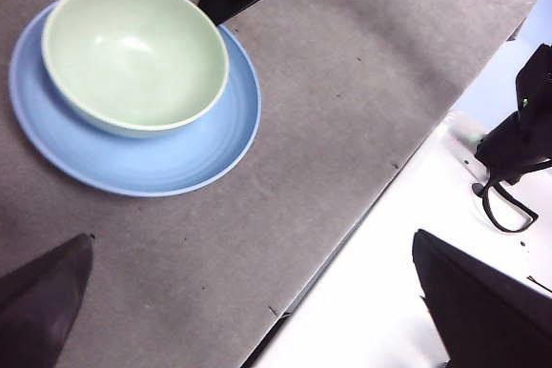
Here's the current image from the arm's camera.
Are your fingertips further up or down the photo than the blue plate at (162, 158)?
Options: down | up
down
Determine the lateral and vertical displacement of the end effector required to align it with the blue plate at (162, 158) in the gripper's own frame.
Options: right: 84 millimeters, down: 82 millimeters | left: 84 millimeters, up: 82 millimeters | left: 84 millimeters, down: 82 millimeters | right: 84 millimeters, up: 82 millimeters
left: 84 millimeters, down: 82 millimeters
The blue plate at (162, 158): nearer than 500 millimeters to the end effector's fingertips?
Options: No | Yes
Yes
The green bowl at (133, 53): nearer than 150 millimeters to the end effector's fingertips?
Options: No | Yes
No
